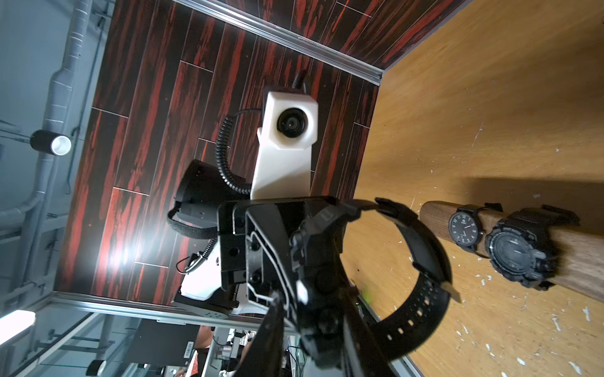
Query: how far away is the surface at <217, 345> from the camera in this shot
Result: 0.96 meters.
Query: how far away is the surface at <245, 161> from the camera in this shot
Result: 0.80 meters.
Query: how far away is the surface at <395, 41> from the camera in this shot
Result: 0.68 meters.
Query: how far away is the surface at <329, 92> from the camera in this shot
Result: 0.85 meters.
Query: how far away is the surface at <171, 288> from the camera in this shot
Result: 0.79 meters.
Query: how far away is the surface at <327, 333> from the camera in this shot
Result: 0.08 meters.
